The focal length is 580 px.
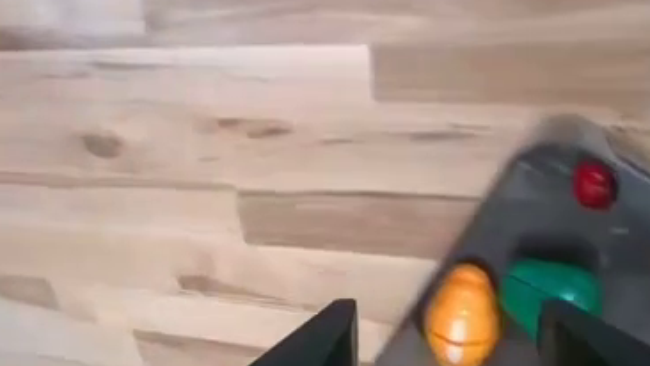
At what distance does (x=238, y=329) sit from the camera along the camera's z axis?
0.442 metres

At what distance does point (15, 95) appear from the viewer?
0.438 metres

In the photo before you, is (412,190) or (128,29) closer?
(412,190)

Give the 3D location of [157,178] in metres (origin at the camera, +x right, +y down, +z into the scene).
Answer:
(-0.114, -0.002, 0.418)

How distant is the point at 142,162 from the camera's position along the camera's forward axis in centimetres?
41.8

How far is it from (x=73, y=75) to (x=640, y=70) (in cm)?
35.2

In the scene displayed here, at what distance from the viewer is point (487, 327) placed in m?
0.326

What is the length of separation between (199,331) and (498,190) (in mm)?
261

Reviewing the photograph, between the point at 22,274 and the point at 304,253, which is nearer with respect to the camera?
the point at 304,253

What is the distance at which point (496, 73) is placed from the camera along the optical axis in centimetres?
30.6

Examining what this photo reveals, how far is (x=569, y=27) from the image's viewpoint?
0.934 feet

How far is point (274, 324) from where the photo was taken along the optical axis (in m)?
0.428

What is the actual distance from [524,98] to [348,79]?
0.101 metres

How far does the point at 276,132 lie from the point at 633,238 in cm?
22.2

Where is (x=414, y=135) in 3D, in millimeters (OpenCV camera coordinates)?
(53, -27, 336)

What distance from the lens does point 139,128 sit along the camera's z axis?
408 mm

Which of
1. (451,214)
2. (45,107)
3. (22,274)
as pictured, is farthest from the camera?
(22,274)

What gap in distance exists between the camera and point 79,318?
50.4cm

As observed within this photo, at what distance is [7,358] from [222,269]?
0.906 ft

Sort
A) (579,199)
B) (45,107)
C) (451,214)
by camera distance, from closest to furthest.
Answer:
(579,199), (451,214), (45,107)

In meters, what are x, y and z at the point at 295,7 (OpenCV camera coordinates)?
(-0.015, -0.098, 0.337)

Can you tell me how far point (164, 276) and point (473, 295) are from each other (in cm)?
24.1

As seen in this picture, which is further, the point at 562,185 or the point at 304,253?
the point at 304,253
